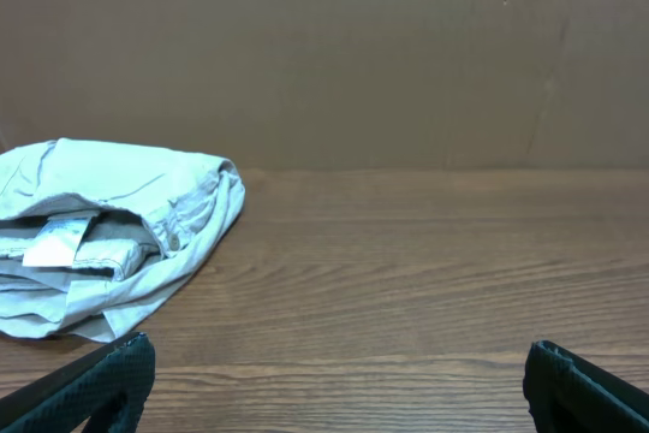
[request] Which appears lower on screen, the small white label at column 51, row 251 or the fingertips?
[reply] The fingertips.
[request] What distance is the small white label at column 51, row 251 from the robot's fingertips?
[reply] Approximately 0.344m.
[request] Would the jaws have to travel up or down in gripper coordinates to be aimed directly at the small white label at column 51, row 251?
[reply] Down.
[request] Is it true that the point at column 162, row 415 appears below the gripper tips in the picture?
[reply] Yes.
